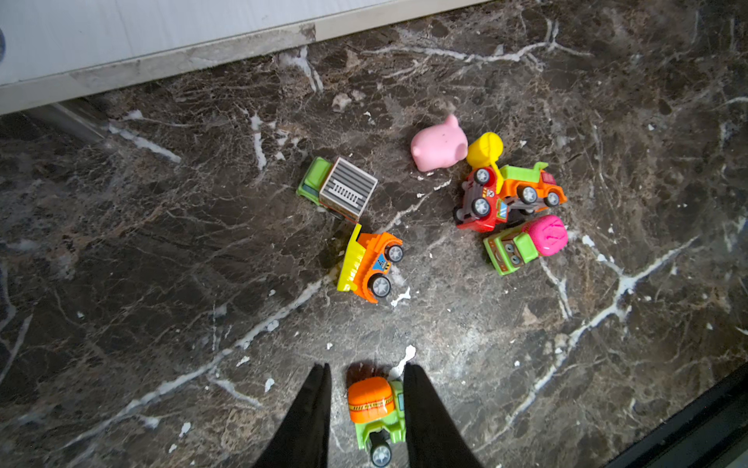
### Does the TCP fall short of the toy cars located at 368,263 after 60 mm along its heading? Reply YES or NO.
YES

